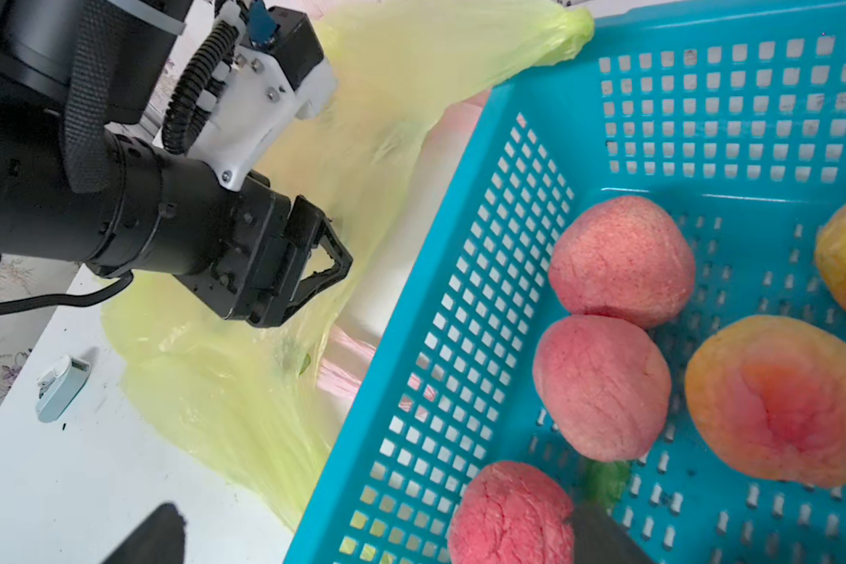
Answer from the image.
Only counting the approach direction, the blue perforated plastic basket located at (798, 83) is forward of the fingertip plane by 19.2 cm.
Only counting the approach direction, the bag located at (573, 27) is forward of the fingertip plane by 21.3 cm.
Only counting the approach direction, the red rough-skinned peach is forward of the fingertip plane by 7.7 cm.
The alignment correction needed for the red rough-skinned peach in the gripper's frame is 6.2 cm to the right and 11.4 cm down.
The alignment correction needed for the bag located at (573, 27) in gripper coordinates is 10.3 cm to the right and 7.3 cm up.
